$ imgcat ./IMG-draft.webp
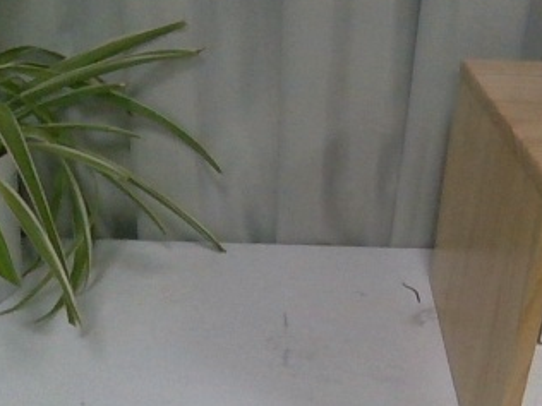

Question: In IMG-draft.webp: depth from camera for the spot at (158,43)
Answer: 63.0 centimeters, roughly.

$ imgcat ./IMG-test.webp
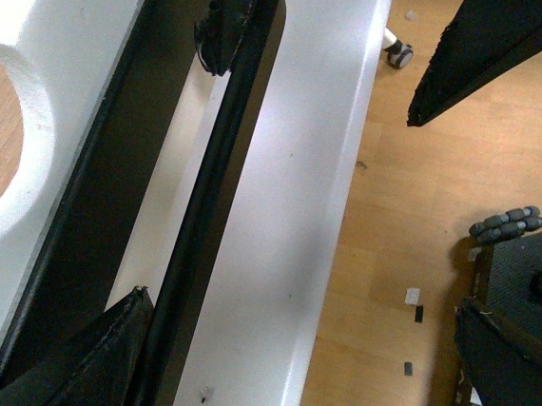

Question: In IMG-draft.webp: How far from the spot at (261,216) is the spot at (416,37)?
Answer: It's about 23.0 centimeters.

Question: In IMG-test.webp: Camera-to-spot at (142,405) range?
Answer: I'd estimate 8.8 centimeters.

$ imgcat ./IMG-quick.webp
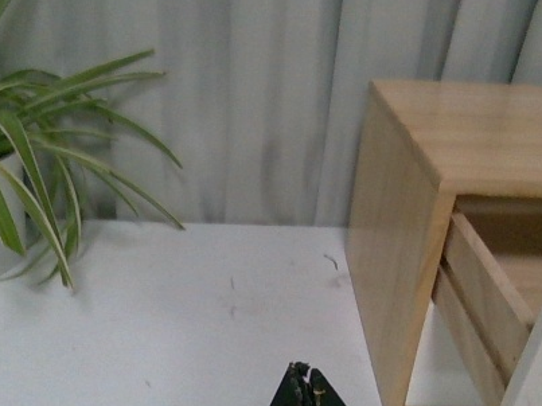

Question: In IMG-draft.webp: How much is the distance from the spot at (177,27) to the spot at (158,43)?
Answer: Best guess: 2.2 centimeters.

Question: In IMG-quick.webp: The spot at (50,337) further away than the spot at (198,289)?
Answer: no

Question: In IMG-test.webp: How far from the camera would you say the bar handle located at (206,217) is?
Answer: Its depth is about 9.8 centimeters.

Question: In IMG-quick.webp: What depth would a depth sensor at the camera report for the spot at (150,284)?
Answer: Looks like 57.7 centimeters.

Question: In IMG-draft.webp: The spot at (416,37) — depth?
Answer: It's about 60.3 centimeters away.

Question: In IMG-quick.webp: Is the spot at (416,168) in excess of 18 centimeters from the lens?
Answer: yes

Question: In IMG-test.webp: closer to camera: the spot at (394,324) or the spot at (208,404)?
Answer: The spot at (208,404), it seems.

